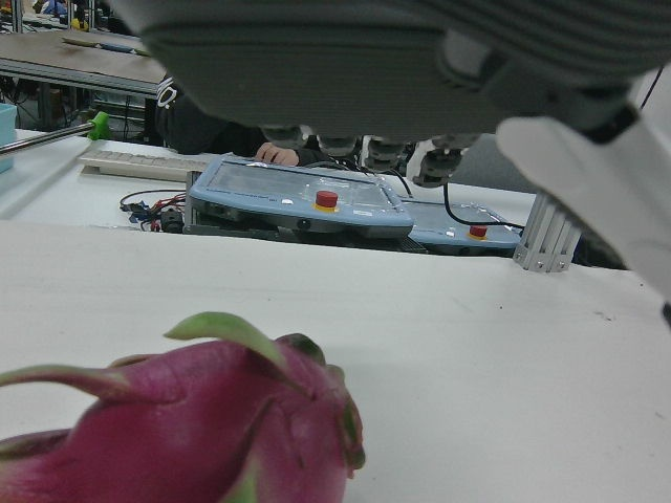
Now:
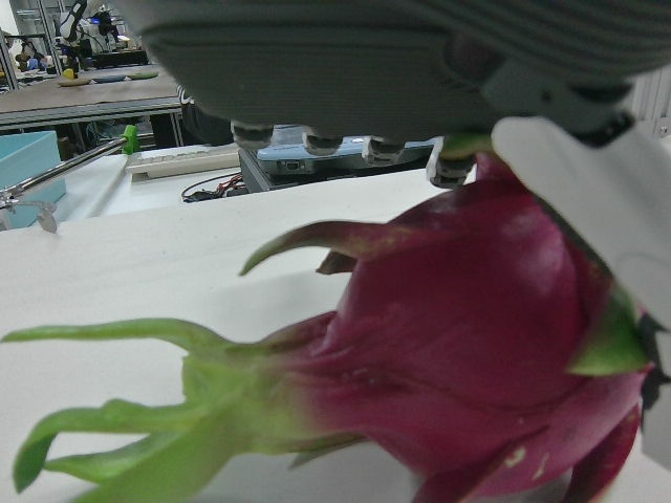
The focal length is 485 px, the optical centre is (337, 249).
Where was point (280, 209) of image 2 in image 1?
[177, 257]
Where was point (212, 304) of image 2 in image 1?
[52, 350]
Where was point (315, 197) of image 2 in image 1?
[216, 253]
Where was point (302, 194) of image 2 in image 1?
[206, 246]
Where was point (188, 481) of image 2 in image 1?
out of view
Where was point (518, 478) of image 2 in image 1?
out of view
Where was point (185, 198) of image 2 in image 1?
[121, 205]
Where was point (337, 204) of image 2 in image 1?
[230, 267]
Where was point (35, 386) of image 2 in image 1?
out of view
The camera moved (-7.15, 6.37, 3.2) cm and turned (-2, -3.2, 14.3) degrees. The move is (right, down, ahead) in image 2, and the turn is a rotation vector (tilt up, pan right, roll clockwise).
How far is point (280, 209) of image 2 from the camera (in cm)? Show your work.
Same point in image 1: (177, 257)
Lens distortion: small
With the camera's turn undone = (177, 257) rotated by (2, 3.2, -14.3) degrees = (211, 276)
Disparity in x = 211 − 280 = -69 px
Pixels from centre = 211 − 337 = -126 px
Depth = (focal length × move right − pixels from centre × move ahead) ÷ disparity = (485 × (-7.15) − (-126) × 3.2) ÷ (-69) = (-3467.75 − (-403.2)) ÷ (-69) = -3064.55 ÷ (-69) = 44.4 cm
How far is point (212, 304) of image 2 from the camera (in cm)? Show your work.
Same point in image 1: (52, 350)
Lens distortion: small
With the camera's turn undone = (52, 350) rotated by (2, 3.2, -14.3) degrees = (119, 391)
Disparity in x = 119 − 212 = -93 px
Pixels from centre = 119 − 337 = -218 px
Depth = (focal length × move right − pixels from centre × move ahead) ÷ disparity = (485 × (-7.15) − (-218) × 3.2) ÷ (-93) = (-3467.75 − (-697.6)) ÷ (-93) = -2770.15 ÷ (-93) = 29.8 cm
